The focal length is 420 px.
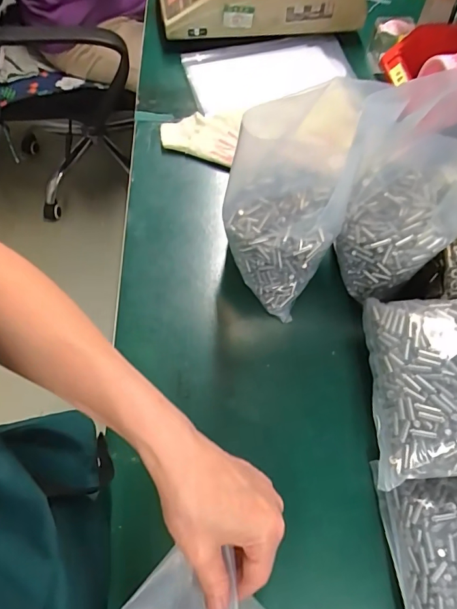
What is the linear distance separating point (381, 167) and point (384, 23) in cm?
35.9

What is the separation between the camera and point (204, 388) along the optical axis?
1.484 feet

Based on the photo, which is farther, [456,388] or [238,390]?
[238,390]

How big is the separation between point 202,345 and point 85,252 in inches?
41.93

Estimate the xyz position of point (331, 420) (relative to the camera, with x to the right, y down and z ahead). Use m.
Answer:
(0.108, 0.122, 0.441)

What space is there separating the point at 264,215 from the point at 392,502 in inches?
11.94

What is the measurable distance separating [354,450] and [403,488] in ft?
0.191

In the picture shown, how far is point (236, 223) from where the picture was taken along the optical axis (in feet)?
1.428

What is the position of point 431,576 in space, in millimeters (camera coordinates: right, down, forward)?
(168, 225, 347)

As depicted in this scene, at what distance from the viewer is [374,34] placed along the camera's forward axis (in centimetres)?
66.0

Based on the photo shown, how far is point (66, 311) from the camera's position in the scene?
0.866ft

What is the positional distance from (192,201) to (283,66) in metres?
0.322

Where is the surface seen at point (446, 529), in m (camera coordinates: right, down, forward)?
(0.187, 0.193, 0.360)

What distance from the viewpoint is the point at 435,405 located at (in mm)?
358

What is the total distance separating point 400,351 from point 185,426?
9.09 inches

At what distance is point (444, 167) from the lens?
46.6cm

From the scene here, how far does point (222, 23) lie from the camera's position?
64.1 cm

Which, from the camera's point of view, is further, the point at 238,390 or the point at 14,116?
the point at 14,116

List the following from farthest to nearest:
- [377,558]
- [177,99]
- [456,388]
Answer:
[177,99] → [377,558] → [456,388]

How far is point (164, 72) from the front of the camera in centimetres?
66.2

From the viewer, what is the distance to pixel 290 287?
1.528 ft

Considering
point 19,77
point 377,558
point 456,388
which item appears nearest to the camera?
point 456,388

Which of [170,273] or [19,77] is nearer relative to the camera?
[170,273]
